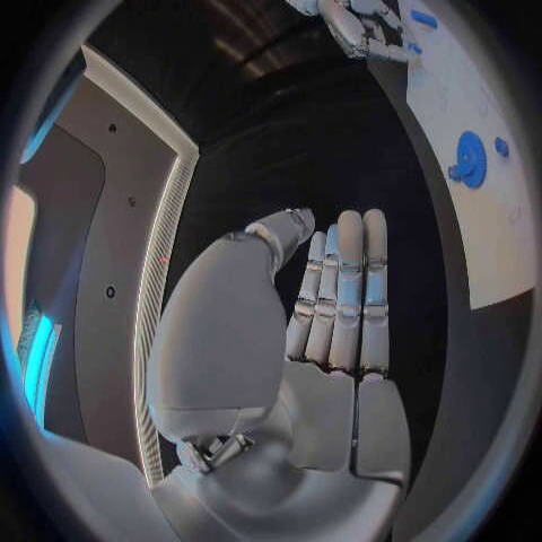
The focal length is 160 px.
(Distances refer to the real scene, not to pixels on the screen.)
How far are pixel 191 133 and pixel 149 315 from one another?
1317 millimetres

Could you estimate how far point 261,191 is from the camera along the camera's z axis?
756mm

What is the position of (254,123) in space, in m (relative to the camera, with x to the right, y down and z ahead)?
(-0.133, -0.844, 0.901)

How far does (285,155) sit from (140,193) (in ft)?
3.471

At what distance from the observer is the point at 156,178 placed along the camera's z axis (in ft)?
3.183

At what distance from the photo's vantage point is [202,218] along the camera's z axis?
0.974 meters

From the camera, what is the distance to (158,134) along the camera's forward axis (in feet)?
2.854

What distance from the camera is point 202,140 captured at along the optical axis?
114.7 cm

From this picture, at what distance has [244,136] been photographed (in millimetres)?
929

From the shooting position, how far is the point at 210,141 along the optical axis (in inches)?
45.57

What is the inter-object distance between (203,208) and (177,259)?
14.88 inches

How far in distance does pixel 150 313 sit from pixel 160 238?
50.0 cm

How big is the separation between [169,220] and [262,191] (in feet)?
2.909

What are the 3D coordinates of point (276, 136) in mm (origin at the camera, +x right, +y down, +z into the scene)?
(15, -646, 782)

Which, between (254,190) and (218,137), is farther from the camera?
(218,137)

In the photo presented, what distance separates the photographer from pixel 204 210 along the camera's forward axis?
0.976m

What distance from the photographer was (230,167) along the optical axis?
926 mm

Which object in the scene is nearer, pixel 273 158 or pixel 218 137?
pixel 273 158

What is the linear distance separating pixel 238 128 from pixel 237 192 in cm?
54.1

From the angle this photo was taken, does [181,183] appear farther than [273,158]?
Yes

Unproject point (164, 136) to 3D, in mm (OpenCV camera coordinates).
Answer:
(-918, -919, 913)
